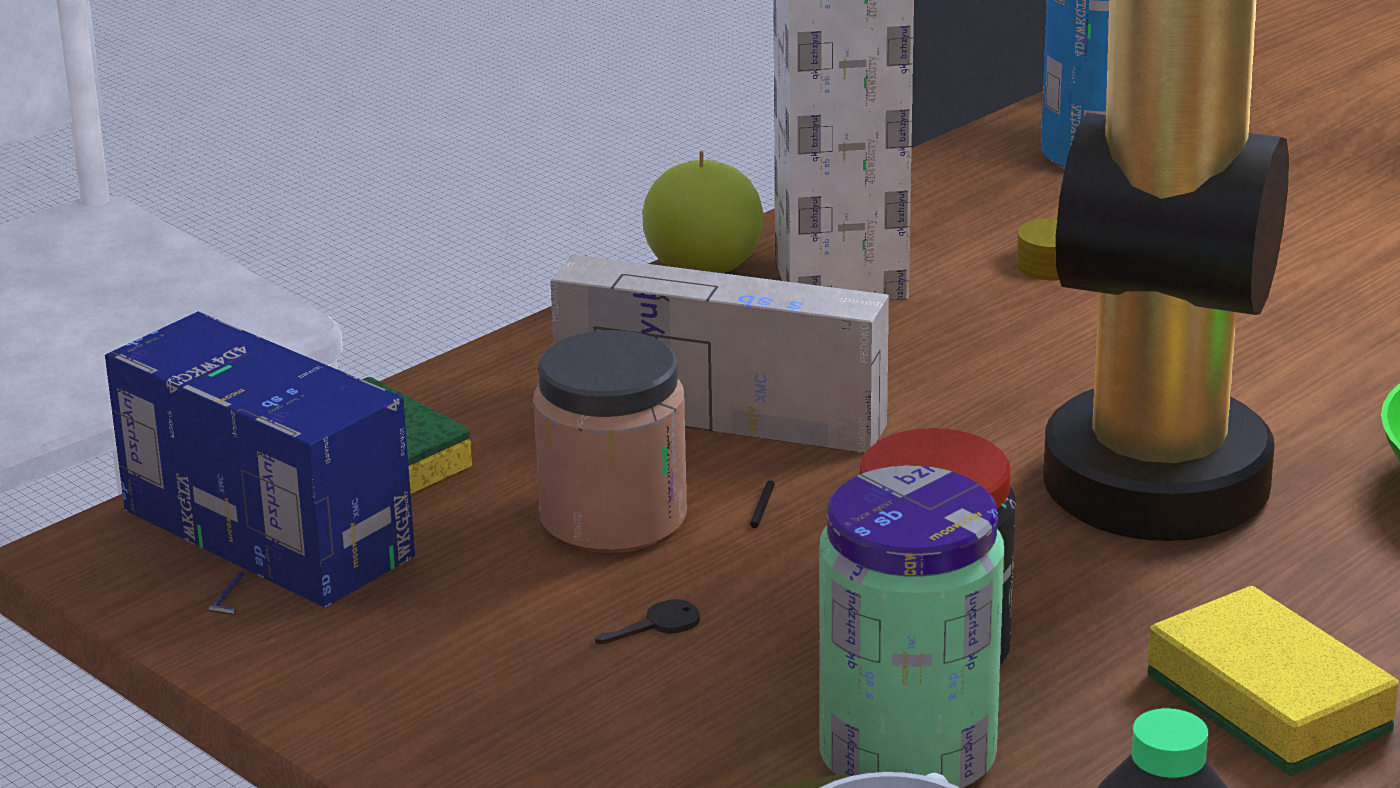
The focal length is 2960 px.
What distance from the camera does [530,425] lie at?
168.2 cm

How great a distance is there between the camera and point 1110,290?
1529 mm

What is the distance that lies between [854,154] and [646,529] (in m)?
0.326

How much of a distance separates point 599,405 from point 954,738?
282 mm

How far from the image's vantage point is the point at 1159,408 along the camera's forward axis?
1.546 meters

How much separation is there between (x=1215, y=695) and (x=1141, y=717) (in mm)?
203

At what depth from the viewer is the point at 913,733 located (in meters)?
1.335

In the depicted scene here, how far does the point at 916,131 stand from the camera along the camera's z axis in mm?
3815

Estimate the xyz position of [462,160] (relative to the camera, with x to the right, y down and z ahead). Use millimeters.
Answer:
(-326, -321, 4071)

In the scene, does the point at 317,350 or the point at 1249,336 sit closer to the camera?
the point at 1249,336

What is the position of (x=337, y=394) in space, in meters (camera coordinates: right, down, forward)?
(-0.185, 0.000, 1.515)

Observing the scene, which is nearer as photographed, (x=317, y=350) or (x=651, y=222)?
(x=651, y=222)

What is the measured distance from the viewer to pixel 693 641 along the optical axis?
4.860ft

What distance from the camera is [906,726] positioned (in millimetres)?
1334

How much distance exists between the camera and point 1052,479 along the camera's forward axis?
1.587 metres

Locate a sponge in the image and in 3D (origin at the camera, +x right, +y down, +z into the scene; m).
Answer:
(1272, 679), at (0.268, 0.134, 1.389)

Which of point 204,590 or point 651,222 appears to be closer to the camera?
point 204,590

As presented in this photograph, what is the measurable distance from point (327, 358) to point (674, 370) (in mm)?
1110
